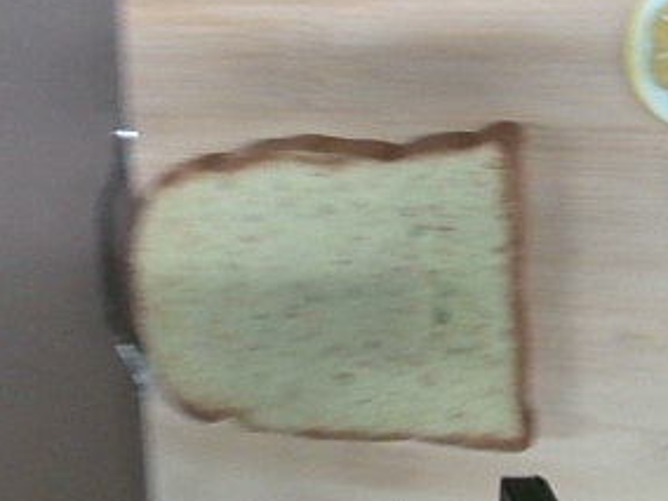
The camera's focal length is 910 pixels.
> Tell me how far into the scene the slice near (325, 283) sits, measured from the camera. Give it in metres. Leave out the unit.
0.325
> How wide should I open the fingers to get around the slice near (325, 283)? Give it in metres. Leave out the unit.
0.142
